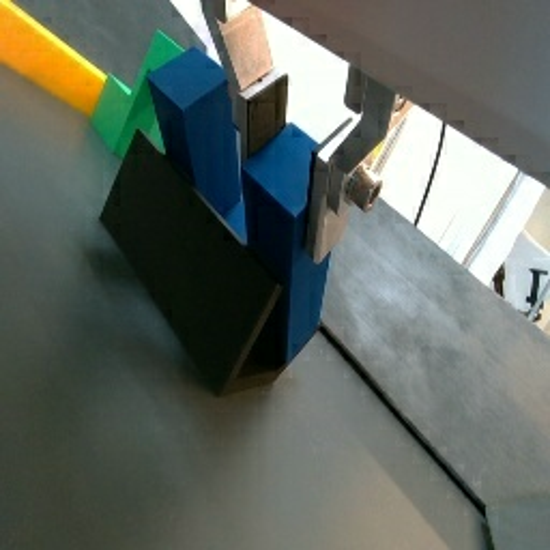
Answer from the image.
| nearest to cam (the spot at pixel (540, 226)|the spot at pixel (46, 254)) | The spot at pixel (46, 254) |
| range to the spot at pixel (261, 351) | 199 millimeters |
| spatial distance the spot at pixel (74, 456) to the spot at pixel (540, 226) | 3046 millimeters |
| distance to the spot at pixel (432, 439) minus distance to the spot at pixel (74, 456) | 229 millimeters |
| distance between the spot at pixel (261, 351) and the spot at pixel (377, 467) | 97 millimeters |
| distance the spot at pixel (432, 439) to the spot at pixel (196, 439) | 276 millimeters |
| the spot at pixel (377, 467) distance to camera | 217 millimeters |
| the spot at pixel (196, 439) observed depth | 125 millimeters |
